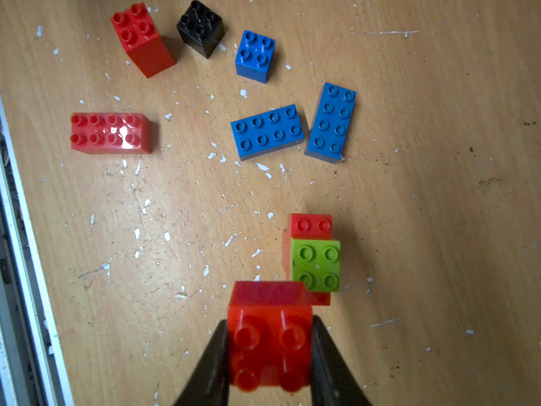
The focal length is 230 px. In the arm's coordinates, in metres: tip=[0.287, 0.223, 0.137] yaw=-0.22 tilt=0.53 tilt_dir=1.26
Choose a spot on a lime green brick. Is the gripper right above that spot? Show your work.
Lime green brick: at (315, 263)
Going straight down, the gripper lands at: (263, 331)
Gap right in the image ≈ 0.036 m
Gap up in the image ≈ 0.016 m
Image right, in the arm's axes = (cos(yaw), sin(yaw)) = (cos(-0.22), sin(-0.22)) = (0.976, -0.218)
Image up, in the arm's axes = (-sin(yaw), cos(yaw)) = (0.218, 0.976)
Move = gap right × image right + gap up × image up = 0.036 × (0.976, -0.218) + 0.016 × (0.218, 0.976) = (0.039, 0.008) m
New position = tip + move = (0.287, 0.223) + (0.039, 0.008) = (0.326, 0.231) m
Length of the move = √(0.039² + 0.008²) = 0.040 m
Lined up (within 0.02 m)? 0.040 ≥ 0.02, so no
